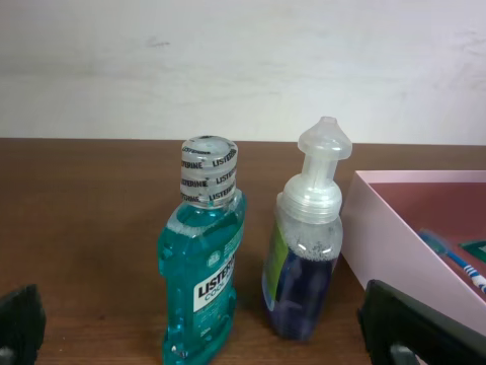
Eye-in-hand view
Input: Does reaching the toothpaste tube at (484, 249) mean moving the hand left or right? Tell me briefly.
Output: The toothpaste tube at (484, 249) lies to the gripper's right.
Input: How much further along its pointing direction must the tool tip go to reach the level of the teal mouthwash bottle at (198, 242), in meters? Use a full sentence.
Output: Ignoring sideways offset, the teal mouthwash bottle at (198, 242) is ahead of the fingertips along the tool axis by 0.077 meters.
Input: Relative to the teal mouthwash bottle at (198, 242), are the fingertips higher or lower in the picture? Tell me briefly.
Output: In the picture, the fingertips appear lower than the teal mouthwash bottle at (198, 242).
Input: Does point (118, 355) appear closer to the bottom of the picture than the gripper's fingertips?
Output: Yes.
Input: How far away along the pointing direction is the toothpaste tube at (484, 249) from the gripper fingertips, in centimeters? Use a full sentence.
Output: Only counting the approach direction, the toothpaste tube at (484, 249) is forward of the fingertip plane by 23.1 centimeters.
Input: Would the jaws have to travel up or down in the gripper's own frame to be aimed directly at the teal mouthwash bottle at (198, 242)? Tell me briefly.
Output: It's down in the gripper's frame.
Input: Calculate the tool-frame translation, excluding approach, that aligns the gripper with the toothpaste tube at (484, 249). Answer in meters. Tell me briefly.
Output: You'd move 0.320 meters right and 0.160 meters down.
